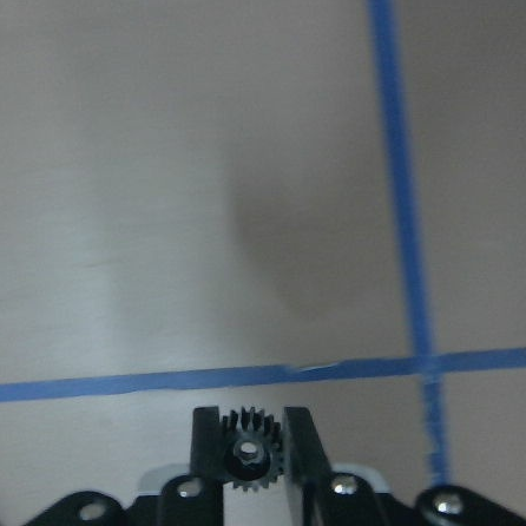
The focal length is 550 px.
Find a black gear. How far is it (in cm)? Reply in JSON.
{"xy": [254, 455], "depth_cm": 16.2}
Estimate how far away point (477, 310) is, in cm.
25.6
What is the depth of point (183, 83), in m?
0.250
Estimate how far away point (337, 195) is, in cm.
25.2
